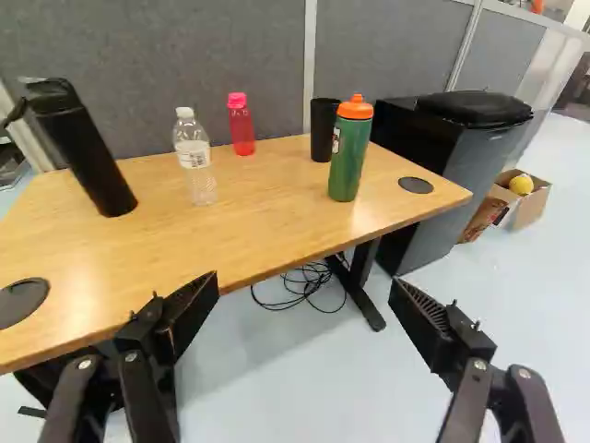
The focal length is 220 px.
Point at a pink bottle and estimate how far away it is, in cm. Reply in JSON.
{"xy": [241, 127], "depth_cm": 67.2}
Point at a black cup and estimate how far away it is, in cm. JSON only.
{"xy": [324, 129], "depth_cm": 63.4}
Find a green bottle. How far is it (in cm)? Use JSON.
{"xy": [348, 156], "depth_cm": 46.3}
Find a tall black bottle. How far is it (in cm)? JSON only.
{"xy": [88, 152], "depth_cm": 37.8}
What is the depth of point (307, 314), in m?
1.022
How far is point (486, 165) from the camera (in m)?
0.920
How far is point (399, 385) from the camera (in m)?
0.817
